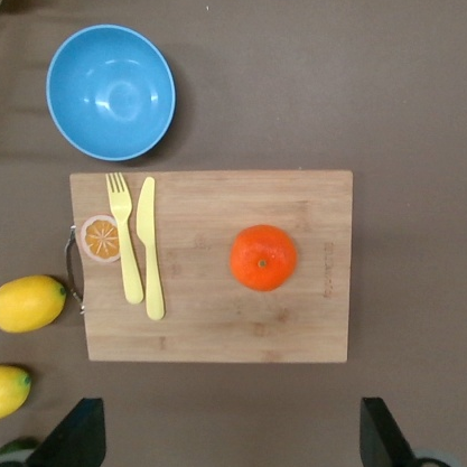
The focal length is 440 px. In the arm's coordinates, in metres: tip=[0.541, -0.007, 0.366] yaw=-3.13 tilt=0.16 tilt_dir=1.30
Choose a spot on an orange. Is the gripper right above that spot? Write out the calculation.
Orange: pixel (263, 257)
Spot straight below the gripper: (264, 230)
Offset right in the picture ≈ 0.000 m
Offset up in the picture ≈ -0.024 m
Picture right, in the arm's axes = (cos(yaw), sin(yaw)) = (cos(-3.13), sin(-3.13)) = (-1.000, -0.012)
Picture up, in the arm's axes = (-sin(yaw), cos(yaw)) = (0.012, -1.000)
Move = offset right * picture right + offset up * picture up = 0.000 * (-1.000, -0.012) + (-0.024) * (0.012, -1.000) = (0.000, 0.024) m
Goal = tip + move = (0.541, -0.007) + (0.000, 0.024) = (0.541, 0.017) m
Distance to move = sqrt(0.000^2 + 0.024^2) = 0.024 m
Lined up (within 0.02 m)? 0.024 >= 0.02, so no
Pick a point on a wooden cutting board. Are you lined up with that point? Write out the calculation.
Wooden cutting board: pixel (213, 265)
Spot straight below the gripper: (264, 230)
Offset right in the picture ≈ -0.064 m
Offset up in the picture ≈ -0.050 m
Picture right, in the arm's axes = (cos(yaw), sin(yaw)) = (cos(-3.13), sin(-3.13)) = (-1.000, -0.012)
Picture up, in the arm's axes = (-sin(yaw), cos(yaw)) = (0.012, -1.000)
Move = offset right * picture right + offset up * picture up = -0.064 * (-1.000, -0.012) + (-0.050) * (0.012, -1.000) = (0.063, 0.051) m
Goal = tip + move = (0.541, -0.007) + (0.063, 0.051) = (0.604, 0.044) m
Distance to move = sqrt(0.063^2 + 0.051^2) = 0.081 m
Lined up (within 0.02 m)? 0.081 >= 0.02, so no
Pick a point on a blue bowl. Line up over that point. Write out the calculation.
Blue bowl: pixel (111, 91)
Spot straight below the gripper: (264, 230)
Offset right in the picture ≈ -0.171 m
Offset up in the picture ≈ 0.152 m
Picture right, in the arm's axes = (cos(yaw), sin(yaw)) = (cos(-3.13), sin(-3.13)) = (-1.000, -0.012)
Picture up, in the arm's axes = (-sin(yaw), cos(yaw)) = (0.012, -1.000)
Move = offset right * picture right + offset up * picture up = -0.171 * (-1.000, -0.012) + 0.152 * (0.012, -1.000) = (0.173, -0.150) m
Goal = tip + move = (0.541, -0.007) + (0.173, -0.150) = (0.714, -0.157) m
Distance to move = sqrt(0.173^2 + (-0.150)^2) = 0.229 m
Lined up before the move (within 0.02 m)? 0.229 >= 0.02, so no
